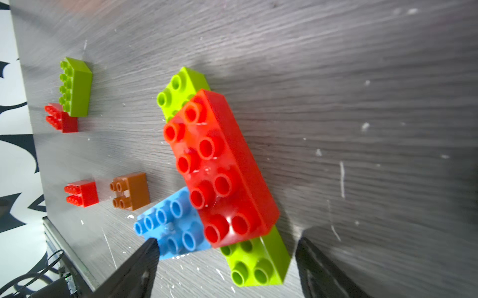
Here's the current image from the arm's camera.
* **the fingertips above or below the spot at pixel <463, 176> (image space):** Below
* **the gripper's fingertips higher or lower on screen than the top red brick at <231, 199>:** Lower
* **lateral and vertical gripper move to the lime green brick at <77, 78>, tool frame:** Left: 20 cm; up: 7 cm
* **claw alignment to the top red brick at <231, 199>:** Right: 0 cm; up: 3 cm
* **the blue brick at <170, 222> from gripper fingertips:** 4 cm
